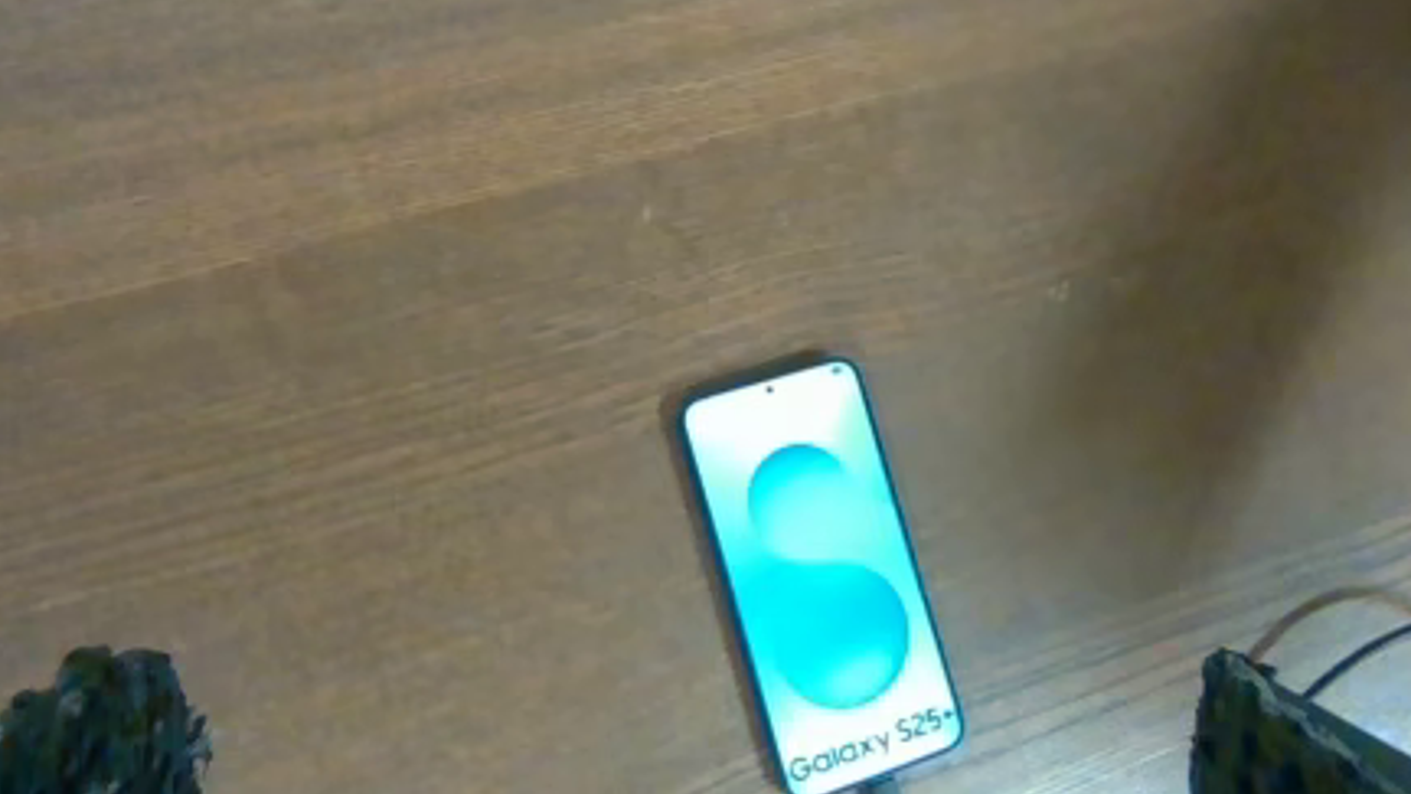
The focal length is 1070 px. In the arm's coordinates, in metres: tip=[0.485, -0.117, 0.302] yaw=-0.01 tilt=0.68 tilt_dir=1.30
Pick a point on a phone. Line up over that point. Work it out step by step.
Phone: at (778, 436)
Spot straight below the gripper: (533, 596)
Error right in the picture ≈ 0.091 m
Error up in the picture ≈ 0.062 m
Picture right, in the arm's axes = (cos(yaw), sin(yaw)) = (cos(-0.01), sin(-0.01)) = (1.000, -0.010)
Picture up, in the arm's axes = (-sin(yaw), cos(yaw)) = (0.010, 1.000)
Move = error right × picture right + error up × picture up = 0.091 × (1.000, -0.010) + 0.062 × (0.010, 1.000) = (0.092, 0.061) m
New position = tip + move = (0.485, -0.117) + (0.092, 0.061) = (0.577, -0.056) m
Distance to move = √(0.092² + 0.061²) = 0.110 m
Lined up before the move (within 0.02 m)? 0.110 ≥ 0.02, so no
